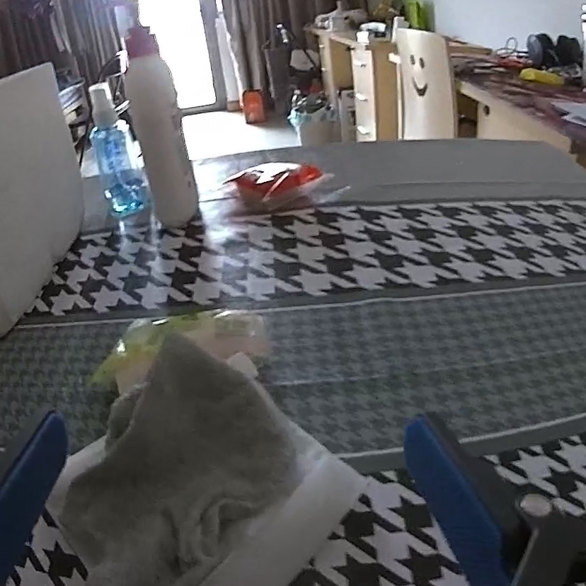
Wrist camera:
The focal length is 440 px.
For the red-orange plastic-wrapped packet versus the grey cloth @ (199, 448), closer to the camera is the grey cloth.
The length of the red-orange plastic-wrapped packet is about eight centimetres.
